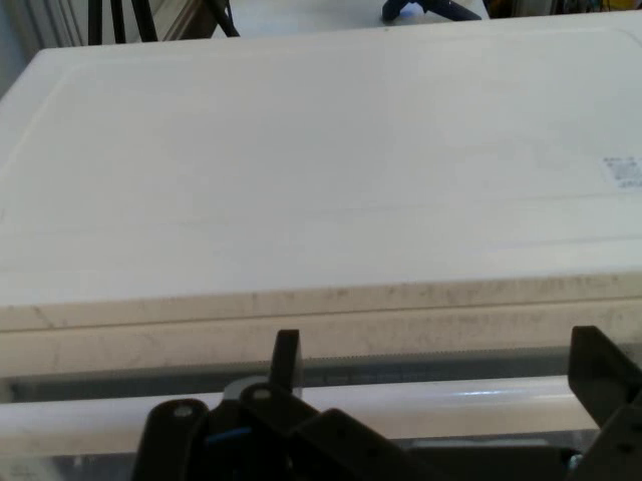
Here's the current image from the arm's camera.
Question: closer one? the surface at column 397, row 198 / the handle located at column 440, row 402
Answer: The handle located at column 440, row 402, I think.

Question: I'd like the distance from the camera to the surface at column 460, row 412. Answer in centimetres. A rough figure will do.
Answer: The depth is 24 cm.

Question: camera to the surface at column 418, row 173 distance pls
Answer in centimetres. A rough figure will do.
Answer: Depth: 33 cm.

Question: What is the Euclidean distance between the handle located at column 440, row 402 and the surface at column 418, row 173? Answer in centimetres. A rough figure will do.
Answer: Estimated: 14 cm.

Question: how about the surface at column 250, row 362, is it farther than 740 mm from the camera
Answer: no

